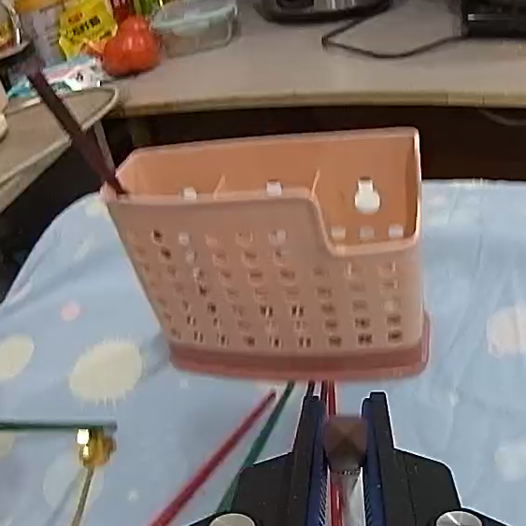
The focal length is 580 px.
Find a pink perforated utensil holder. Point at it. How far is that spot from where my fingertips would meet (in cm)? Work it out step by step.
Where the fingertips would meet: at (352, 433), depth: about 12.9 cm
Pink perforated utensil holder: at (273, 254), depth: about 32.4 cm
Ahead = object depth - fingertip depth = 32.4 - 12.9 = 19.5 cm
Right of the fingertips: about -4.3 cm
Down from the fingertips: about -4.7 cm
Distance = sqrt(ahead^2 + right^2 + down^2) = sqrt(19.5^2 + (-4.3)^2 + (-4.7)^2) = 20.5 cm
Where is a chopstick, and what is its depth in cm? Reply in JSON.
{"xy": [174, 507], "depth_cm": 31.6}
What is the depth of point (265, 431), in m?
0.355
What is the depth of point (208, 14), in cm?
87.3
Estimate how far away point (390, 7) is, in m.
1.006
